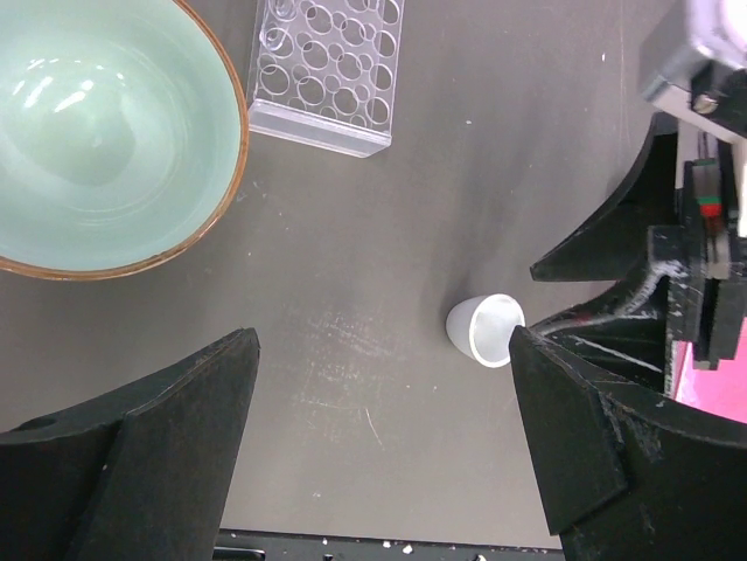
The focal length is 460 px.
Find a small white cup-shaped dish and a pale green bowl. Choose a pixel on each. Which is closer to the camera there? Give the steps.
Small white cup-shaped dish: at (498, 316), depth ≈ 30.3 cm
Pale green bowl: at (125, 127), depth ≈ 20.4 cm
Comparison: 20.4 < 30.3
Closer to the camera: pale green bowl
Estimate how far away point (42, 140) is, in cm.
19.0
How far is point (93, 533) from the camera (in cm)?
7.0
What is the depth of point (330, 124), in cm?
24.0
